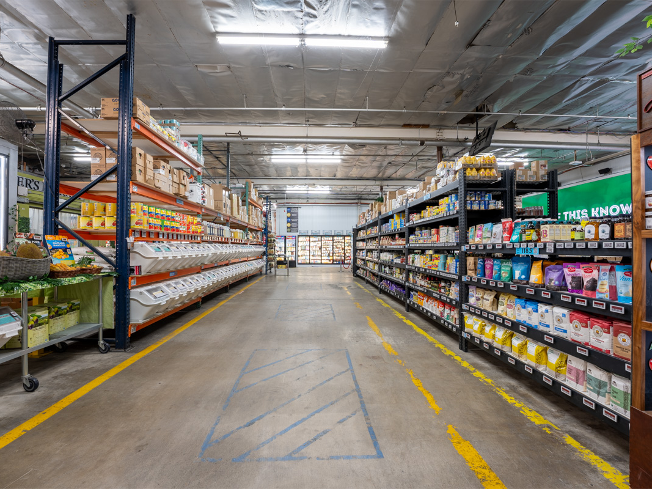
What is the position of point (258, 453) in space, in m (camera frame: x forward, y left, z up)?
(1.99, 0.45, -1.40)

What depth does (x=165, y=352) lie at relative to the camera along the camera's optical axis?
3.92 metres

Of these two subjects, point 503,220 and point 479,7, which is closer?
point 503,220

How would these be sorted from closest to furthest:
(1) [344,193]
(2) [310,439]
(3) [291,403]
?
(2) [310,439] → (3) [291,403] → (1) [344,193]

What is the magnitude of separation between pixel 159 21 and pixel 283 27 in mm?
2094

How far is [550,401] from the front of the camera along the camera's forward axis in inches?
108

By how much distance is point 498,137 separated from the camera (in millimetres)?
9817

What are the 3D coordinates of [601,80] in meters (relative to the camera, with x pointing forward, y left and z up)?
(6.98, -6.35, 3.78)

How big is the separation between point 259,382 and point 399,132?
28.8ft

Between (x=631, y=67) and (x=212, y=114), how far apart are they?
10144 millimetres

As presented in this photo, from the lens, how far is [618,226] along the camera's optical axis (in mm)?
2110

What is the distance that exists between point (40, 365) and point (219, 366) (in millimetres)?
2079

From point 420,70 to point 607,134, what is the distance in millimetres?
8370

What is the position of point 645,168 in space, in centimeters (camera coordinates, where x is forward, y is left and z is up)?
(172, -181, 43)

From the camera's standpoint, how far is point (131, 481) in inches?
68.1

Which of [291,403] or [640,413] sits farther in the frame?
[291,403]

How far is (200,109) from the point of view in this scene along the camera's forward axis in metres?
7.85

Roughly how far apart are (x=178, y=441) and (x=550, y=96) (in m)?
10.4

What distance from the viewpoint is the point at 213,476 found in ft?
5.84

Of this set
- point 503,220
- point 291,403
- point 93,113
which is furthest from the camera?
point 93,113

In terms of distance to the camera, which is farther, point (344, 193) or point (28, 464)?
point (344, 193)

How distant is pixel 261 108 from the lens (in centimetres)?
768

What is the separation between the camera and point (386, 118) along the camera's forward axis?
30.5 feet
